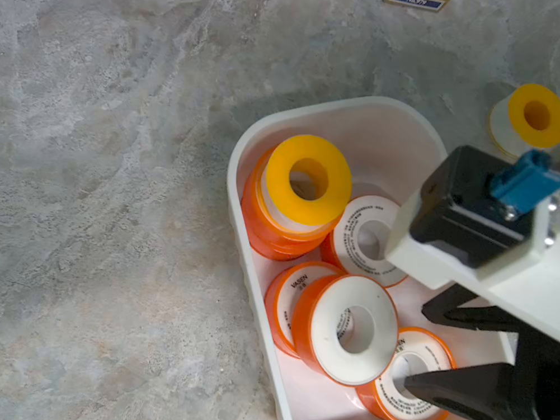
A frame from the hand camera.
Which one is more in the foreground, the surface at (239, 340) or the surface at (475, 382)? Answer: surface at (475, 382)
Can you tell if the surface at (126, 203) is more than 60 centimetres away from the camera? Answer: No
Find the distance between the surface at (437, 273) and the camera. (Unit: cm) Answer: 17.2
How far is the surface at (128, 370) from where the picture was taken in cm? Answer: 25.6
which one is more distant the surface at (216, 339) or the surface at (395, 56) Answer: surface at (395, 56)
